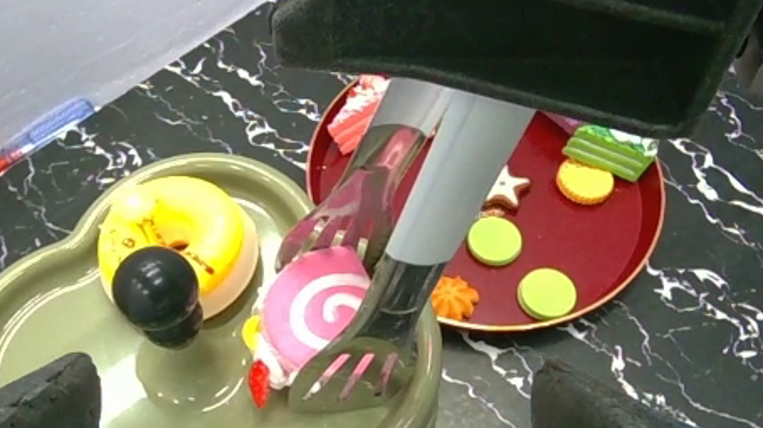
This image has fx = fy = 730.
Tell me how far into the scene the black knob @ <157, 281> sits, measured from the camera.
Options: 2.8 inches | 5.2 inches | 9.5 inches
9.5 inches

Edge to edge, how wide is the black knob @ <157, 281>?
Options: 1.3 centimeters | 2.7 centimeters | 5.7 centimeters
2.7 centimeters

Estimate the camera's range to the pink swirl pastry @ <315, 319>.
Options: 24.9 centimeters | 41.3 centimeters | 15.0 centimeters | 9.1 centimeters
24.9 centimeters

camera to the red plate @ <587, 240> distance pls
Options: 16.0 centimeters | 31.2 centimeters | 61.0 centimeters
61.0 centimeters

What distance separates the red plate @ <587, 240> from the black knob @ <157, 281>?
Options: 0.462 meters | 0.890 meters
0.462 meters

